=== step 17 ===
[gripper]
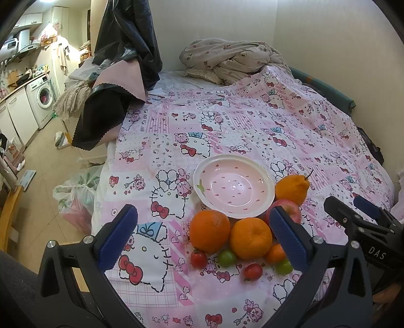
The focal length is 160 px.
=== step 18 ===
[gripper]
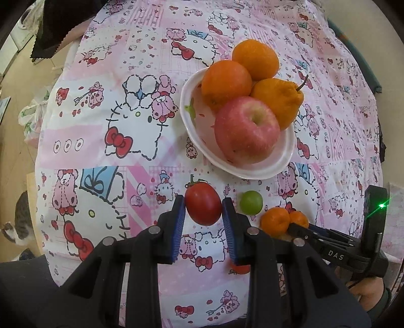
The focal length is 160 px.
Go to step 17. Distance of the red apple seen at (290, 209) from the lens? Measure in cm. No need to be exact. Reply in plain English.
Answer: 26cm.
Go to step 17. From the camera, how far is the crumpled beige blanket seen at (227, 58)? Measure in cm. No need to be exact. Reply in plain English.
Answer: It's 92cm away.
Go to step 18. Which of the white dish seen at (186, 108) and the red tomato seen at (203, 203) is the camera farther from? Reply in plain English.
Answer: That would be the white dish.
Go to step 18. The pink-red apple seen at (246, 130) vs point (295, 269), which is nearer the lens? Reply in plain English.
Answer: Point (295, 269) sits closer.
